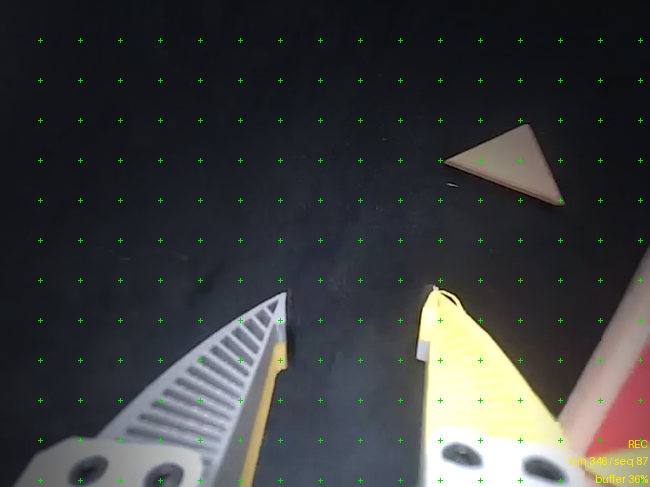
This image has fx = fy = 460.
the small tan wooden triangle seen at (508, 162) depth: 176 millimeters
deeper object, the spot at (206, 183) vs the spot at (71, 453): the spot at (206, 183)
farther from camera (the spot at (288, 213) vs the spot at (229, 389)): the spot at (288, 213)
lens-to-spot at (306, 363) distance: 184 millimeters
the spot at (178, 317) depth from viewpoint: 186 millimeters
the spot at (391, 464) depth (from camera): 183 millimeters
